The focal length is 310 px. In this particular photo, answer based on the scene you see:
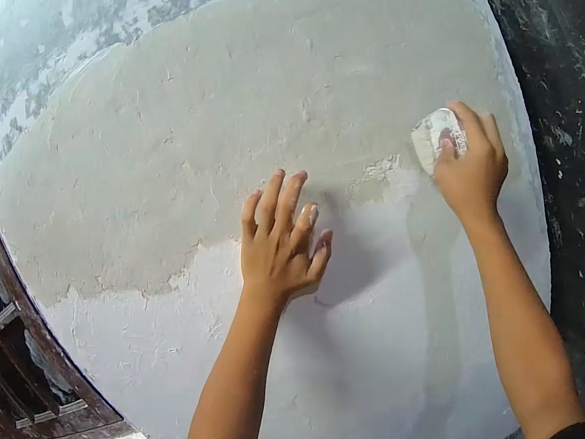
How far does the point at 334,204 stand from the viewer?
1.279ft

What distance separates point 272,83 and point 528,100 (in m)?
0.533

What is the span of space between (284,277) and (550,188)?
0.685m

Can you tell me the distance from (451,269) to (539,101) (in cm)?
41.0

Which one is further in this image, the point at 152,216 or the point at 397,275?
the point at 397,275

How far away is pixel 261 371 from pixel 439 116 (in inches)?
14.00

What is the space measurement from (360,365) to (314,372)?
3.05 inches

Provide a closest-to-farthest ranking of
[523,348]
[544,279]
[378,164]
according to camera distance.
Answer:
1. [523,348]
2. [378,164]
3. [544,279]

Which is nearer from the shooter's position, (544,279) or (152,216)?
(152,216)

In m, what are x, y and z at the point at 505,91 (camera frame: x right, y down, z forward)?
(0.351, -0.222, 0.393)

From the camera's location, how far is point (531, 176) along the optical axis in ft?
1.417

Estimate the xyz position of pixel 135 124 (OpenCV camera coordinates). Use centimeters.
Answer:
(-19.8, -11.4, 33.0)

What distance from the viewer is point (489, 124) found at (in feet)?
0.896

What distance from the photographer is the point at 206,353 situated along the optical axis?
1.304ft

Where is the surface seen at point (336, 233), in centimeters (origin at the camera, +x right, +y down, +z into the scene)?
(5.7, 1.8, 39.4)

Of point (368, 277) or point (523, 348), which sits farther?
point (368, 277)

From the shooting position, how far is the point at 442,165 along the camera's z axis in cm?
29.3

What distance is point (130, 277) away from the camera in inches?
14.36

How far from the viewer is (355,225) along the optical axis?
399mm

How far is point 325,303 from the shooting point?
41.3 centimetres

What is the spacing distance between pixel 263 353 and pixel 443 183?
26.6 cm

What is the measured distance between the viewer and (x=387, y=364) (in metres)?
0.453

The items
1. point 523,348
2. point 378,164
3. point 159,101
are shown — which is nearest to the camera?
point 523,348
